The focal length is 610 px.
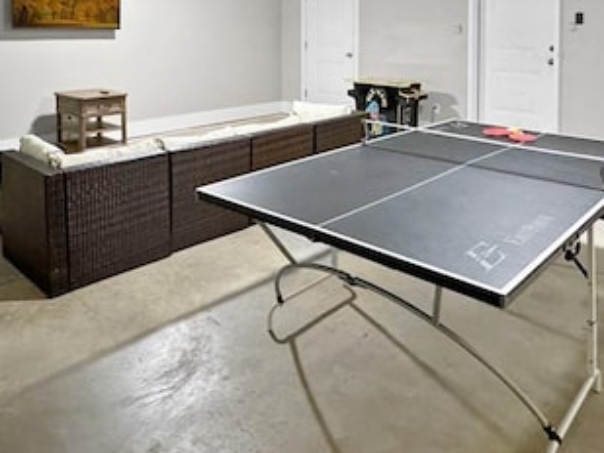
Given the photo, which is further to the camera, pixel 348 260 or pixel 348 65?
pixel 348 65

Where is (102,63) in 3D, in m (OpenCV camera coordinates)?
(-2.24, -1.84, 6.56)

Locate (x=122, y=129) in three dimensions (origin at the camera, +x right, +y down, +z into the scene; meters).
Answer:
(-1.91, -1.04, 6.30)

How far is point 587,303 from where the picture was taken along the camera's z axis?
3.01 m

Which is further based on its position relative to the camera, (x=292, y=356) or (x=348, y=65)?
(x=348, y=65)

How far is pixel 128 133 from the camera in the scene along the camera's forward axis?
6878 millimetres

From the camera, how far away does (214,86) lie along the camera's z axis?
7732 mm

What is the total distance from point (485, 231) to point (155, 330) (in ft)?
5.10

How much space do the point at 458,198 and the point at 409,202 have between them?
0.64ft

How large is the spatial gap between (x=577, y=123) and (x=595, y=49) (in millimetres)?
704

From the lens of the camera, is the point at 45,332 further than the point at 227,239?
No

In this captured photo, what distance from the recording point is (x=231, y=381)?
239 cm

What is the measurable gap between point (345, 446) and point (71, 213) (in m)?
1.76

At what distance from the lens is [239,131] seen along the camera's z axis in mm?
3798

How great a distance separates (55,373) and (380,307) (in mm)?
1447

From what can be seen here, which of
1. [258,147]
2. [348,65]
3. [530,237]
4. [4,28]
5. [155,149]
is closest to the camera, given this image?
[530,237]

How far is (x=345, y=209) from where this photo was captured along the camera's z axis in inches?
82.2

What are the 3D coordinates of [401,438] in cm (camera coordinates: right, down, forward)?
(32, 68, 209)

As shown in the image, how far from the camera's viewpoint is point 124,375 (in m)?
2.43

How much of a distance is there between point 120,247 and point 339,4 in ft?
17.9

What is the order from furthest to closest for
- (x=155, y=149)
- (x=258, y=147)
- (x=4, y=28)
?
1. (x=4, y=28)
2. (x=258, y=147)
3. (x=155, y=149)

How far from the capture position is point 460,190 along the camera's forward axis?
2.34 m

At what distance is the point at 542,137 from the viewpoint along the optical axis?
11.0 ft
